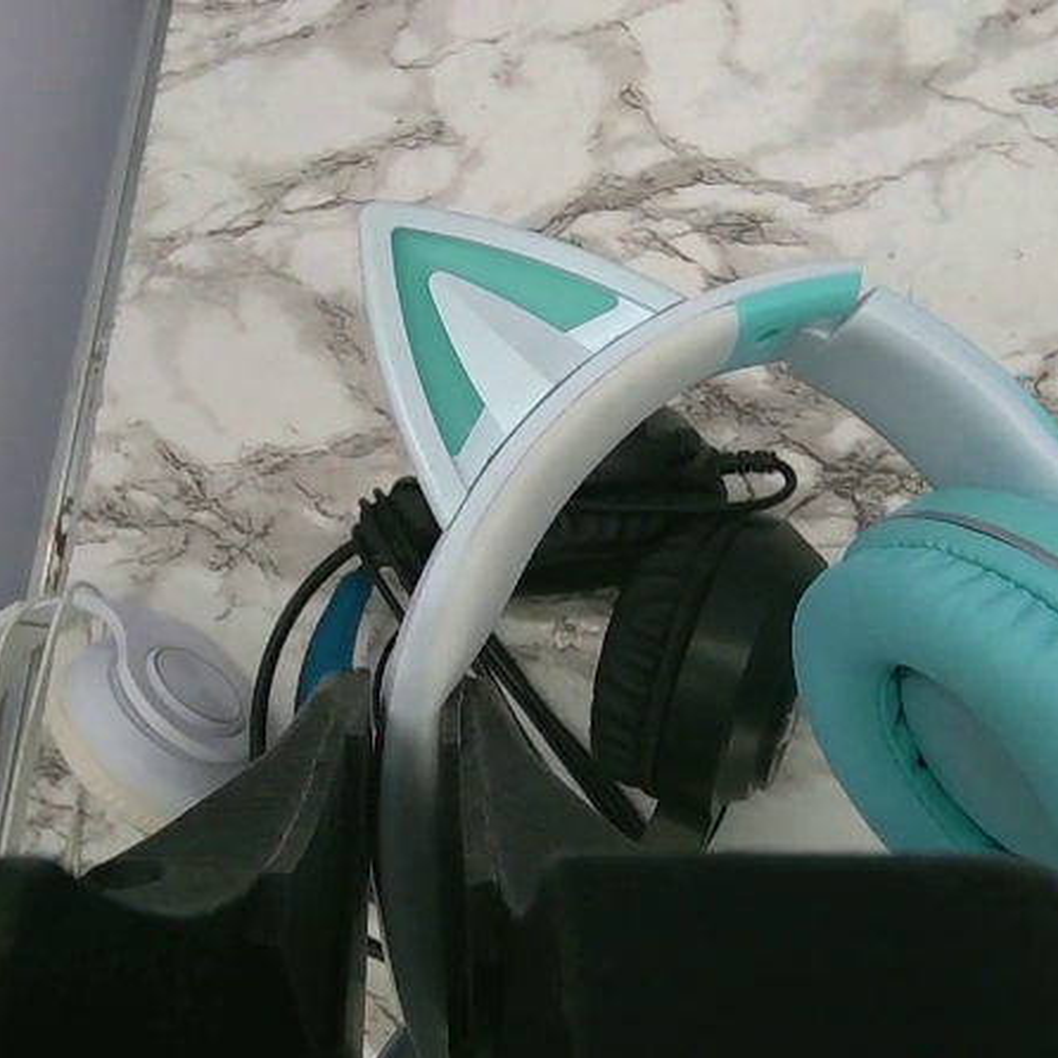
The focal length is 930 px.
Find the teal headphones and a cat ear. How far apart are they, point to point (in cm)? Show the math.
Teal headphones: at (1002, 653), depth ≈ 13.4 cm
Cat ear: at (485, 309), depth ≈ 14.6 cm
Gap across the image ≈ 9.2 cm
Depth gap = 14.6 - 13.4 = 1.2 cm
Straight-line distance = sqrt(gap across the image^2 + depth gap^2) = sqrt(9.2^2 + 1.2^2) = 9.3 cm
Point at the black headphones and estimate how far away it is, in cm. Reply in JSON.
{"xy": [696, 689], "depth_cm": 26.3}
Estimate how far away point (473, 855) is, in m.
0.079
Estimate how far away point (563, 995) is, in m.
0.032
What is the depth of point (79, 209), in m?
0.505
